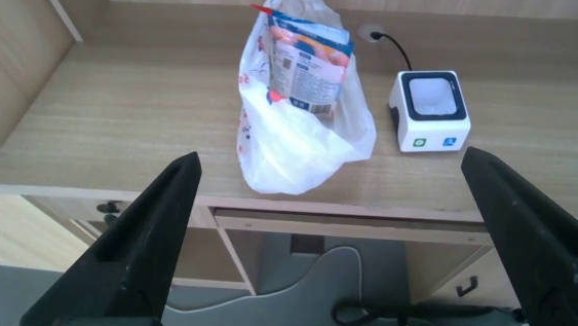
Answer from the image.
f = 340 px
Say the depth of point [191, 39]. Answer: around 0.653 m
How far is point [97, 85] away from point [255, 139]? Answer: around 0.348 m
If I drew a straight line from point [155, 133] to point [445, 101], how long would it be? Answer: around 0.420 m
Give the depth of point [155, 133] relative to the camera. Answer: around 0.518 m
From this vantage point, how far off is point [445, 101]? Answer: around 0.472 m
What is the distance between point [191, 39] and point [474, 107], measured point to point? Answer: around 0.512 m
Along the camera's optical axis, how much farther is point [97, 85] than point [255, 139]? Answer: around 0.179 m
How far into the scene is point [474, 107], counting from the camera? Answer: around 0.543 m
